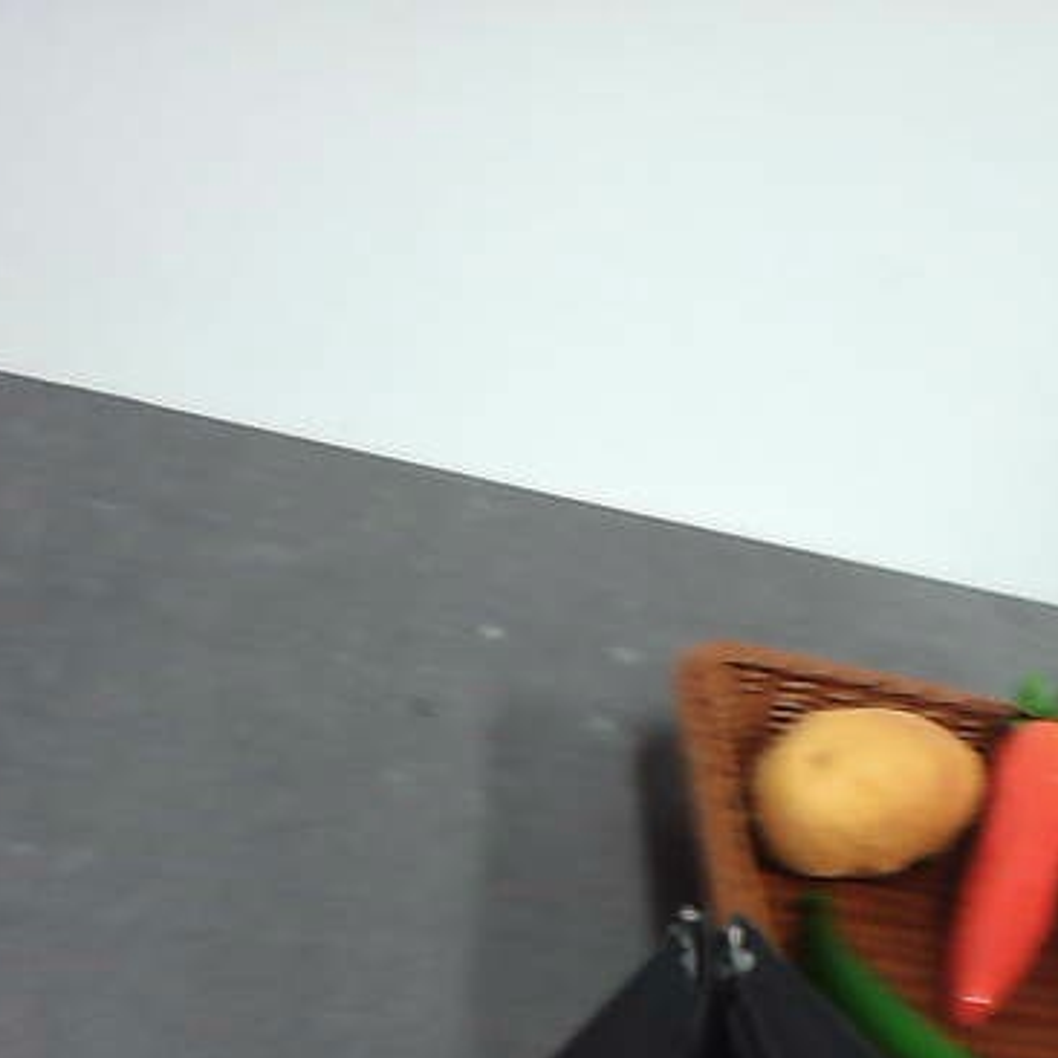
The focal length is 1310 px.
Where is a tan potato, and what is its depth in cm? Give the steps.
Location: (865, 790)
Edge pixels: (868, 709), (868, 877)
Apparent span = 877 − 709 = 168 px
Real span ≈ 6.1 cm
Depth = focal length × real span / apparent span = 1310 × 6.1 / 168 = 47.6 cm
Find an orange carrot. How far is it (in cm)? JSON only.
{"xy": [1030, 865], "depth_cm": 46.4}
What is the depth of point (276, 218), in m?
0.68
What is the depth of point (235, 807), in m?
0.44
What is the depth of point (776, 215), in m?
0.72
